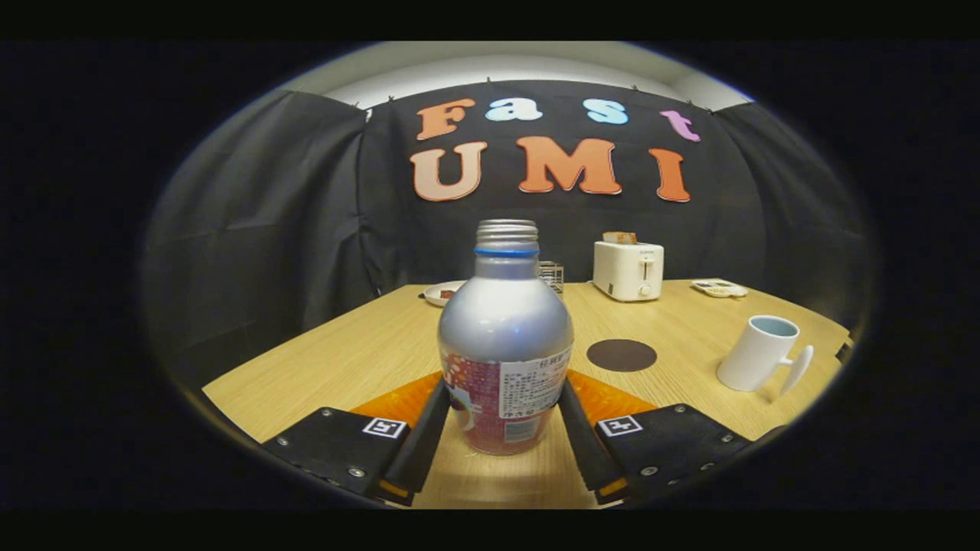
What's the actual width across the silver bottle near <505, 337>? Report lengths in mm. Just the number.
61
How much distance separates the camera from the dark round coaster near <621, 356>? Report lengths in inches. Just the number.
11.9
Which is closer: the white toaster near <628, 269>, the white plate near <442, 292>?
white toaster
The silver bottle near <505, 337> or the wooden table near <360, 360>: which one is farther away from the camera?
wooden table
